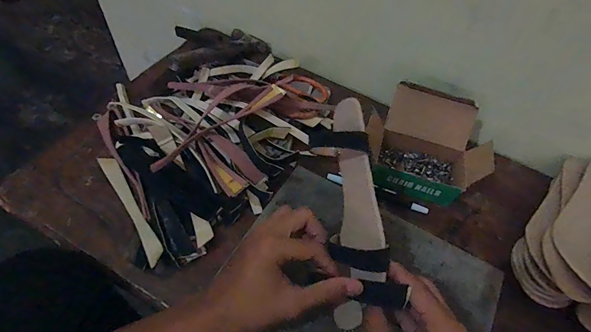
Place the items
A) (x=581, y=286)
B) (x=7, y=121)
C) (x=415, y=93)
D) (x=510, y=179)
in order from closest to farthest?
(x=581, y=286) → (x=415, y=93) → (x=510, y=179) → (x=7, y=121)

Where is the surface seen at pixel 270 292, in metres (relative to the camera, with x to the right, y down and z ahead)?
(-0.022, 0.109, 0.300)

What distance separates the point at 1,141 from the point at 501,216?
1.286m

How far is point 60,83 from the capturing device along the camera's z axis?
114.5 centimetres

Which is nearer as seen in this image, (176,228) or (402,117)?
(176,228)

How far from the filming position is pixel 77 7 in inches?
50.09

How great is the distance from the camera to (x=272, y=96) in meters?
0.484

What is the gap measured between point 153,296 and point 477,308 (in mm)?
373

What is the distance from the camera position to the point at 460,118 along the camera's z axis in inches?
19.32

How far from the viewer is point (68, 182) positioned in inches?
18.55

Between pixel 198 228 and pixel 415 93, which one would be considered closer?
pixel 198 228

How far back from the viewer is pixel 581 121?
499mm

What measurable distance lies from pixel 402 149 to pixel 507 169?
0.178 metres

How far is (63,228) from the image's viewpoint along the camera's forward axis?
442 millimetres

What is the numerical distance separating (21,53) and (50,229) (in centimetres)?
103.9

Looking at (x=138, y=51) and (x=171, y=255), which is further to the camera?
(x=138, y=51)

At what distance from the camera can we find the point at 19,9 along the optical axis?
1451mm

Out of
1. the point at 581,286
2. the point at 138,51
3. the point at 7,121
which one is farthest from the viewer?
the point at 7,121

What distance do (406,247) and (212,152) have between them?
0.915 feet

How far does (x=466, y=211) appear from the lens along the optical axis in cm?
49.9

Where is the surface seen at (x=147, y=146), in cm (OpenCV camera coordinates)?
(-19.6, -2.6, 46.0)

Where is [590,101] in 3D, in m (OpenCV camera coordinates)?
(0.414, -0.090, 0.488)

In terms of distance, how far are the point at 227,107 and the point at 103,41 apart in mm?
979
